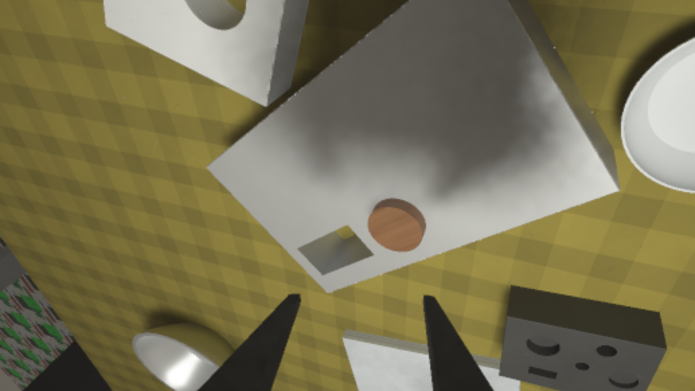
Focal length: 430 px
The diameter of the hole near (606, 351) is 0.4 in.
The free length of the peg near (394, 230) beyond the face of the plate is 0.3 in.
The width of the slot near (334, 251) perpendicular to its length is 0.9 in.
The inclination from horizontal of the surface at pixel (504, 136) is 0 deg.
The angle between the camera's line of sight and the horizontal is 47 deg.
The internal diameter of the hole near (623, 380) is 0.6 in.
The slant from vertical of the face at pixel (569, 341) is 90 deg.
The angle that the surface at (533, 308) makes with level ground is 90 deg.
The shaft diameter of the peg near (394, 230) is 1.1 in.
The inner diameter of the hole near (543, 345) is 0.7 in.
